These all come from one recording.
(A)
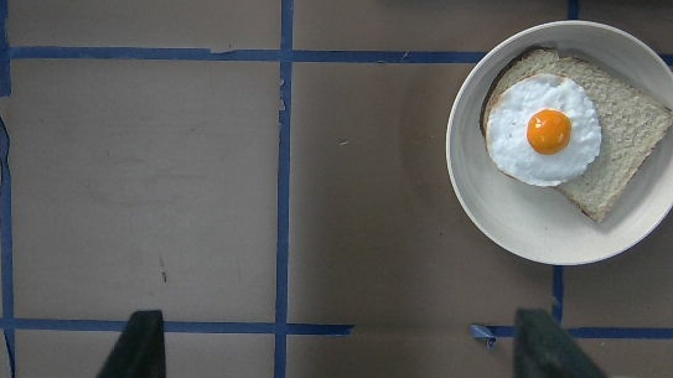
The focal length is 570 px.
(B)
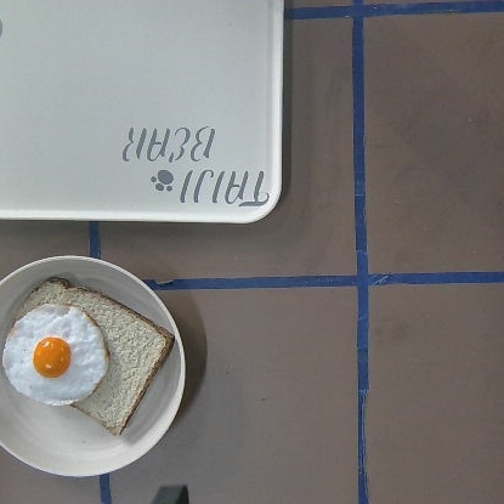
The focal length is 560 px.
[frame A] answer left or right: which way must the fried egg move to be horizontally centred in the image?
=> left
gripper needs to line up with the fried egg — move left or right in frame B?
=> left
